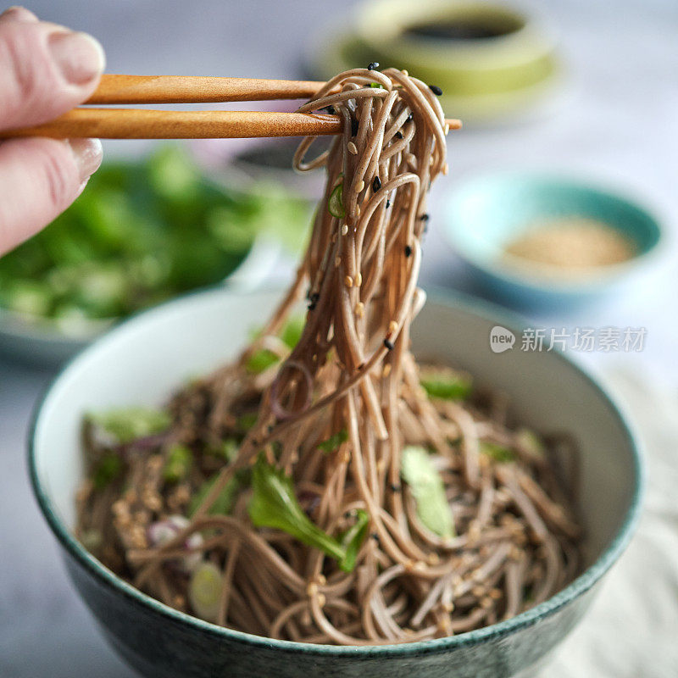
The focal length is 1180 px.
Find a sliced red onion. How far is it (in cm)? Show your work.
Location: (275, 390)
Endpoints: (279, 420), (301, 363)
Apparent span = sqrt((301 - 279)^2 + (420 - 363)^2) = 61 px
Physical span: about 1.6 cm
Depth = focal length * physical span / apparent span = 1180 * 1.6 / 61 = 31.0 cm
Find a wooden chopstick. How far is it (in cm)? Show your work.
Location: (196, 89)
Endpoints: (92, 94), (323, 84)
Apparent span = sqrt((323 - 92)^2 + (94 - 84)^2) = 231 px
Physical span: about 5.4 cm
Depth = focal length * physical span / apparent span = 1180 * 5.4 / 231 = 27.6 cm
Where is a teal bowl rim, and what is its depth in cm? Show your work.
Location: (353, 651)
Endpoints: (48, 524), (637, 519)
Apparent span = sqrt((637 - 48)^2 + (524 - 519)^2) = 589 px
Physical span: about 14.2 cm
Depth = focal length * physical span / apparent span = 1180 * 14.2 / 589 = 28.4 cm
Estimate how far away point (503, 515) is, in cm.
34.9
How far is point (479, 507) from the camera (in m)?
0.34
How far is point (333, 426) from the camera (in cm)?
31.1
